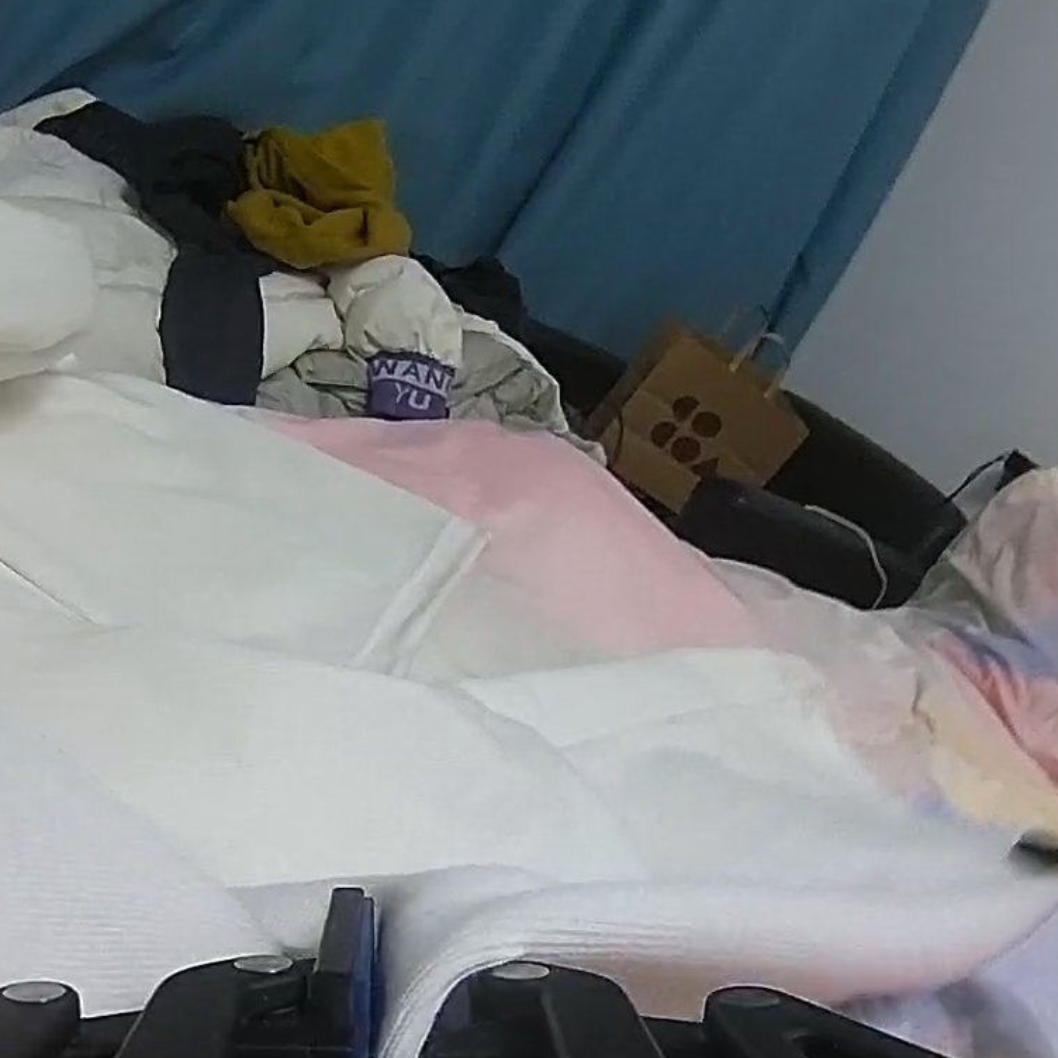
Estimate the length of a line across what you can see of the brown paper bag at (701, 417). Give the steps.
Actual size ≈ 31.8 cm
Edge pixels: (631, 364), (773, 473)
Size in the image = √((773 − 631)² + (473 − 364)²) = 179 px
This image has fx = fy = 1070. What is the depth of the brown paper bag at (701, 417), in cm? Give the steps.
Distance from the camera = focal length × actual size ÷ size in the image = 1070 × 31.8 ÷ 179 = 190.1 cm
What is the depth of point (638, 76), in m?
1.583
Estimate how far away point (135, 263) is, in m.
1.060
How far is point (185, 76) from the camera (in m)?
1.344
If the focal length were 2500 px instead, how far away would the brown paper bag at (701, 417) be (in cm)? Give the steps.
Distance from the camera = focal length × actual size ÷ size in the image = 2500 × 31.8 ÷ 179 = 444.1 cm
